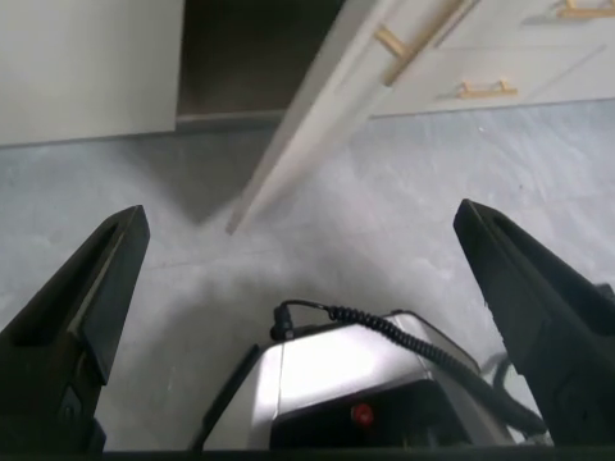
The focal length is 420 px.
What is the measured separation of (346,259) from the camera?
2.909 ft

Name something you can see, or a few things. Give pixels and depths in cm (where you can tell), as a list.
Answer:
- grey floor (17, 219): 68.5 cm
- open door (311, 122)

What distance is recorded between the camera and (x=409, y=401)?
59.8 centimetres

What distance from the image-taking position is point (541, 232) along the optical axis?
1088mm

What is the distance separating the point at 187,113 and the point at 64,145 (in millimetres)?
255

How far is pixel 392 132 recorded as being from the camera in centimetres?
101.7

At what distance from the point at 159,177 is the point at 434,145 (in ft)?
2.16

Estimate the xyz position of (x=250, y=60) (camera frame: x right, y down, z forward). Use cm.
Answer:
(-10.7, -31.4, 76.7)

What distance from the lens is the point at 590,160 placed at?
1225 mm

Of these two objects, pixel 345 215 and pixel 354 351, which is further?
pixel 345 215

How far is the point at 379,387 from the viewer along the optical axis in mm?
589

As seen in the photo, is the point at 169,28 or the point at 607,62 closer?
the point at 169,28

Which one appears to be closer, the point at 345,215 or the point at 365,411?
the point at 365,411

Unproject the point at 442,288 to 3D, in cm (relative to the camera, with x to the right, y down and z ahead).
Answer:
(29.5, 13.0, 94.4)

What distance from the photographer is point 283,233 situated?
856mm

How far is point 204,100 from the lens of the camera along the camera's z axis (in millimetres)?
720

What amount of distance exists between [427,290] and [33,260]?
0.78m

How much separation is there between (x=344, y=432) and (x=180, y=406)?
302 millimetres
